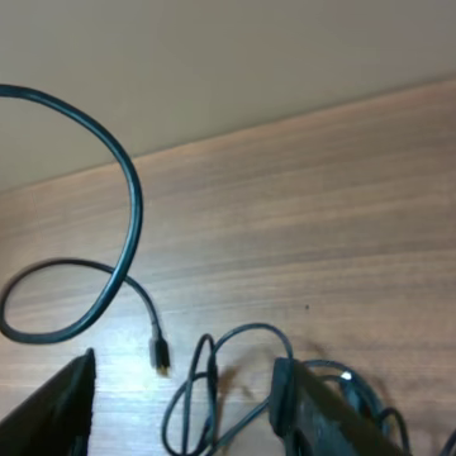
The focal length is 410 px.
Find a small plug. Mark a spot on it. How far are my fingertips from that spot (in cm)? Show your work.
Where the fingertips would meet: at (187, 378), depth ≈ 9.5 cm
Small plug: at (160, 348), depth ≈ 49.9 cm
Forward = object depth - fingertip depth = 49.9 - 9.5 = 40.4 cm
Right of the fingertips ≈ -3.4 cm
Down from the fingertips ≈ 11.3 cm
Distance = √(forward² + right² + down²) = √(40.4² + (-3.4)² + 11.3²) = 42.1 cm
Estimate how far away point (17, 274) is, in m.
0.684
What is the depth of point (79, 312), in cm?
58.7
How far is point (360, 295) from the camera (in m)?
0.427
